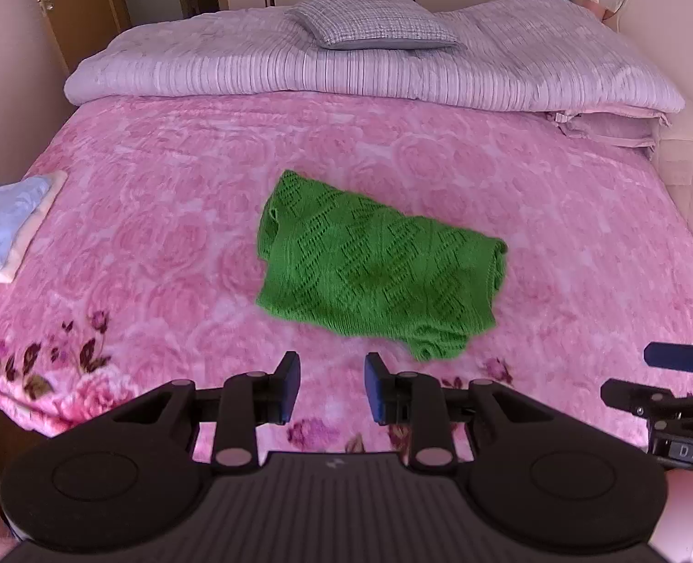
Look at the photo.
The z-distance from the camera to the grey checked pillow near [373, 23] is 69.3 cm.
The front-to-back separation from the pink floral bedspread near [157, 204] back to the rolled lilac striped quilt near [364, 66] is 11.5 cm.
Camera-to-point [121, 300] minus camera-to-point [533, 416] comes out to 40.4 cm.
